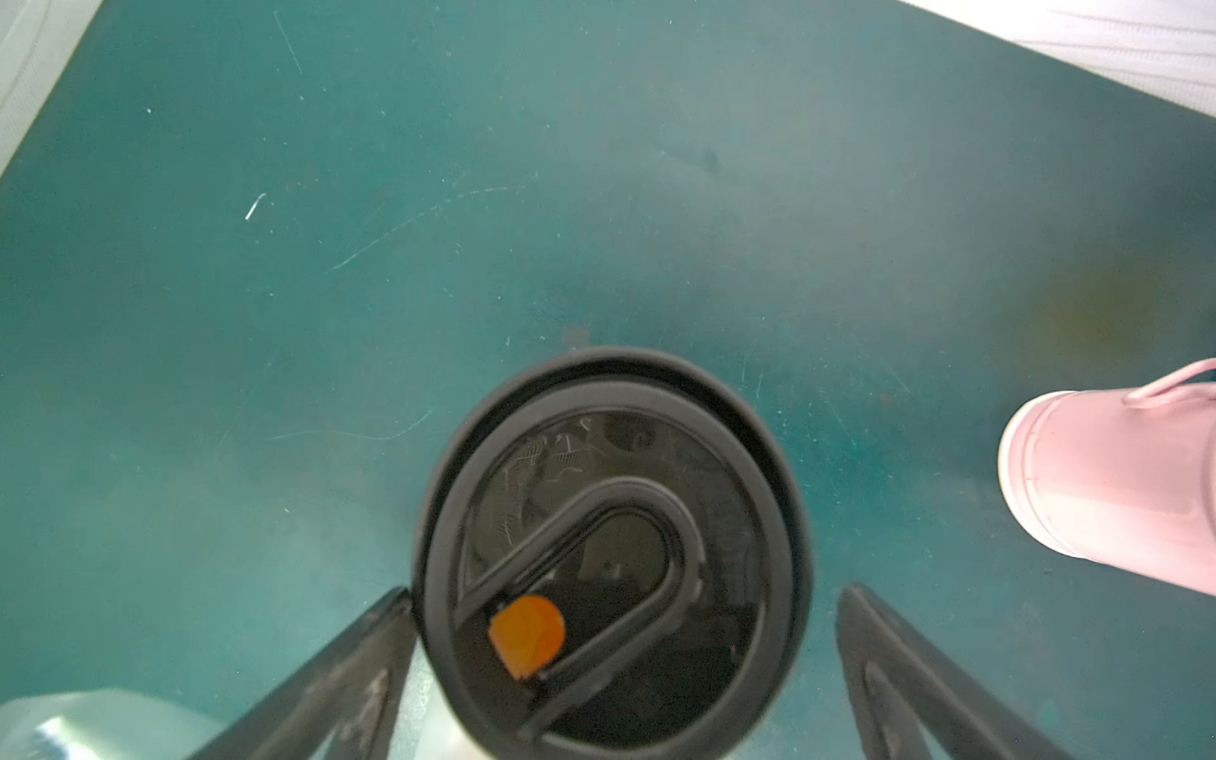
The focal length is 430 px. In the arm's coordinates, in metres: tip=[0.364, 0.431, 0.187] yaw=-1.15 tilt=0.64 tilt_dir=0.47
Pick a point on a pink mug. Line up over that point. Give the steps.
Pink mug: pixel (1120, 487)
Where the gripper would land: (628, 512)
Error right in the picture ≈ 0.237 m
Error up in the picture ≈ 0.019 m
Picture right, in the arm's axes = (cos(yaw), sin(yaw)) = (cos(-1.15), sin(-1.15)) = (0.408, -0.913)
Picture up, in the arm's axes = (-sin(yaw), cos(yaw)) = (0.913, 0.408)
Move = error right × picture right + error up × picture up = 0.237 × (0.408, -0.913) + 0.019 × (0.913, 0.408) = (0.114, -0.209) m
Goal = tip + move = (0.364, 0.431) + (0.114, -0.209) = (0.478, 0.222) m
Length of the move = √(0.114² + (-0.209)²) = 0.238 m
Lined up before moving (within 0.02 m)? 0.238 ≥ 0.02, so no
